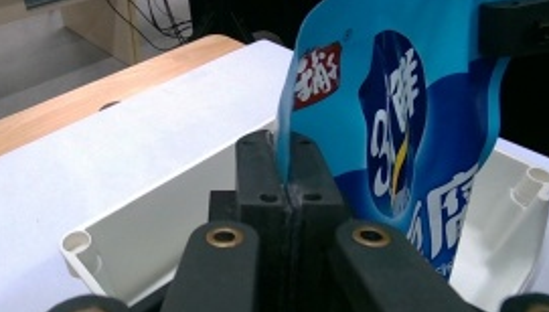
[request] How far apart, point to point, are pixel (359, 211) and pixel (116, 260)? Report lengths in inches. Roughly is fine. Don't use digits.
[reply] eight inches
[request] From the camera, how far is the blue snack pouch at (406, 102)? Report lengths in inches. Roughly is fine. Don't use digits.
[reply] seven inches
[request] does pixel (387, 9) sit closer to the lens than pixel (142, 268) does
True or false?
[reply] true
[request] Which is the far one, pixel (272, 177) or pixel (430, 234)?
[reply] pixel (430, 234)
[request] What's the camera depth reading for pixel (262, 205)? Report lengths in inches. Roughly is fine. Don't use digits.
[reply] three inches
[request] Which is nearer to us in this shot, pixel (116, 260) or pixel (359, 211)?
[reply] pixel (359, 211)
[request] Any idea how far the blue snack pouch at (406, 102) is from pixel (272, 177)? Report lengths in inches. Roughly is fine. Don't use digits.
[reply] four inches
